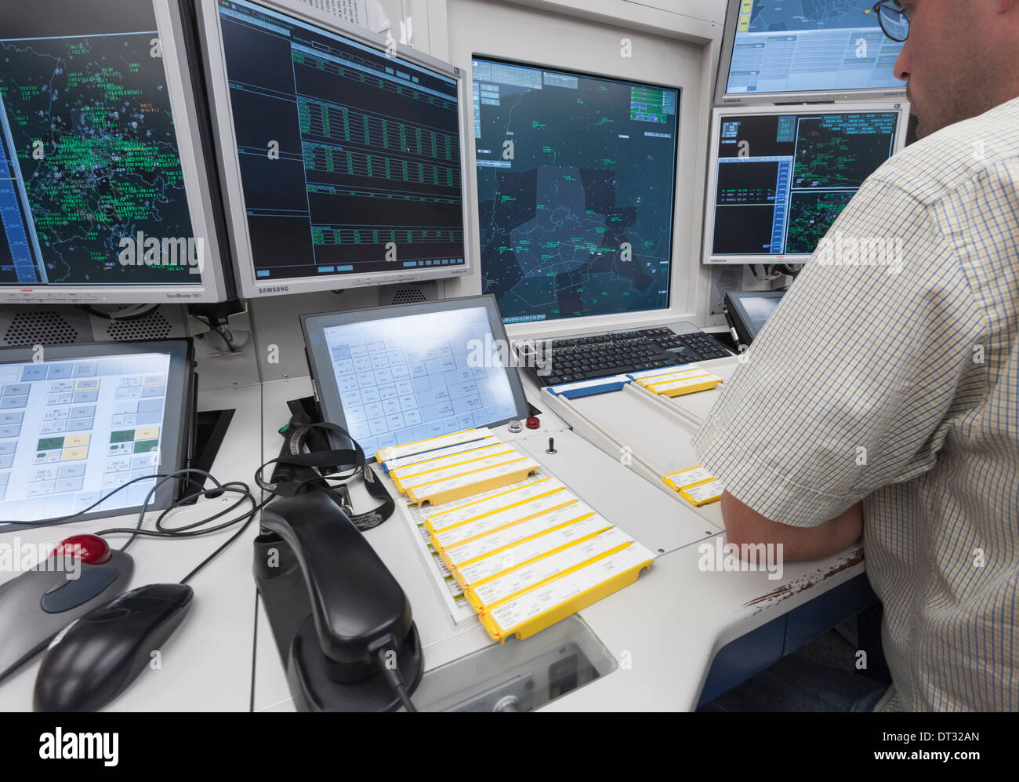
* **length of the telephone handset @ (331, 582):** 226 millimetres
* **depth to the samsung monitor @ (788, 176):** 1148 millimetres
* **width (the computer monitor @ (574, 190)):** 475 millimetres
